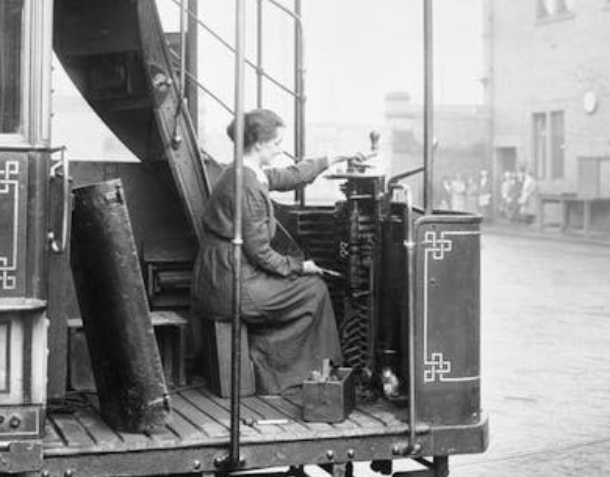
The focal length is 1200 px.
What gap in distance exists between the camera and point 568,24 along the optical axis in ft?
91.9

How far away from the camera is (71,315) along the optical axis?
601cm

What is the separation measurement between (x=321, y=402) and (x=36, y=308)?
1363 mm

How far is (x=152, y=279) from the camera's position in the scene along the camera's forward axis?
6.24 metres

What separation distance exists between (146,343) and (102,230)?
476mm

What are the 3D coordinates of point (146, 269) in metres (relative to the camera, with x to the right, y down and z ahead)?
(-0.83, 0.16, 6.27)

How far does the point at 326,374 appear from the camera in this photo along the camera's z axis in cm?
515

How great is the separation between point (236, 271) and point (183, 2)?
231 cm

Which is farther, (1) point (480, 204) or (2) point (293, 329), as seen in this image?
(1) point (480, 204)

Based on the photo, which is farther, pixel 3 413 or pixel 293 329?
pixel 293 329

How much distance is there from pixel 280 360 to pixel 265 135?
1.09 m

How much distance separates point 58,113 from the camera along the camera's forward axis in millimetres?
6570

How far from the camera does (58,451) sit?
4.44 metres

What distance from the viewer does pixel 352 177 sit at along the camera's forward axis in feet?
18.8

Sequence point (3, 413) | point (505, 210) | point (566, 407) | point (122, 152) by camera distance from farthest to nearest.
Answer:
1. point (505, 210)
2. point (566, 407)
3. point (122, 152)
4. point (3, 413)

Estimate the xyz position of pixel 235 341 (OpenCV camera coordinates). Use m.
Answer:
(-0.26, 0.39, 4.56)

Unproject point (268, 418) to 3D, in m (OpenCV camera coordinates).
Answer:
(-0.16, 0.77, 5.16)

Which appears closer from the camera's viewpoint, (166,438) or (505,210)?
(166,438)

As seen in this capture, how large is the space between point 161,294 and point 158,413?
161cm

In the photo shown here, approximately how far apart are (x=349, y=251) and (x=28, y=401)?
77.6 inches

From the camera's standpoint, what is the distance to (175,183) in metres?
6.37

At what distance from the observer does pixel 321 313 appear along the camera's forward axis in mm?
5780

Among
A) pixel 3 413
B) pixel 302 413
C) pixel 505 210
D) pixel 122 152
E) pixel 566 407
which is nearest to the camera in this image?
pixel 3 413
